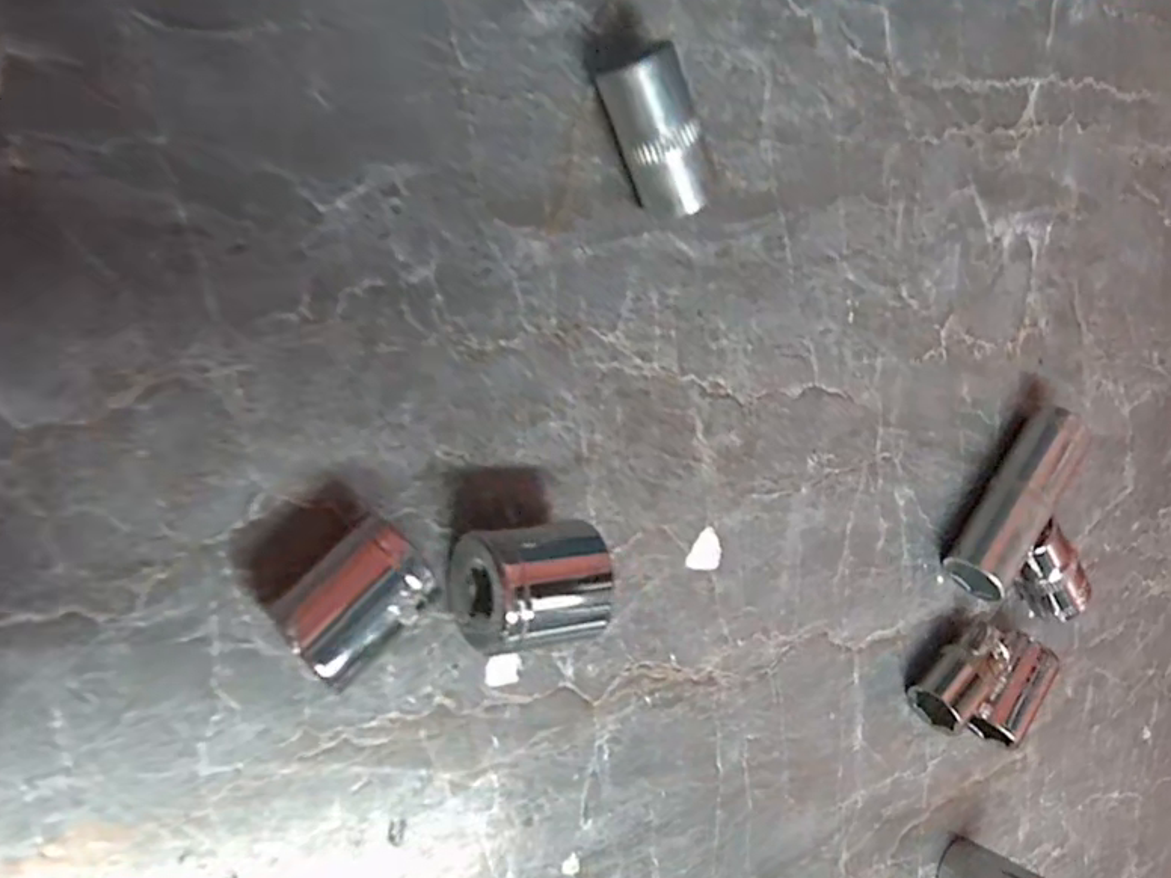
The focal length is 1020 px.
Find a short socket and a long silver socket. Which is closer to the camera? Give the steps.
Short socket: at (642, 88), depth ≈ 16.4 cm
Long silver socket: at (1043, 459), depth ≈ 25.6 cm
Comparison: 16.4 < 25.6
Answer: short socket
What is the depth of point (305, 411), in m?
0.151
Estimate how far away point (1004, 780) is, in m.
0.297
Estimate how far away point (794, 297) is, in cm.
20.9
